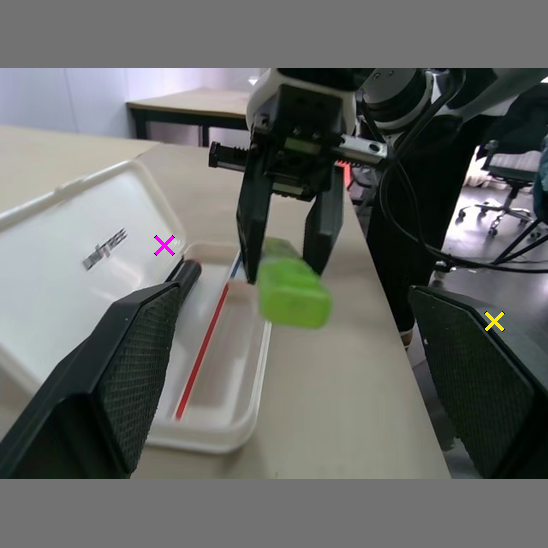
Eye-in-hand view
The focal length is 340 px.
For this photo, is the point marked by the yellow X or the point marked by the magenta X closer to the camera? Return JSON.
{"result": "point marked by the yellow X"}
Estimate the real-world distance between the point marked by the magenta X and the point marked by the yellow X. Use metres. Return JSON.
{"result_m": 0.248}
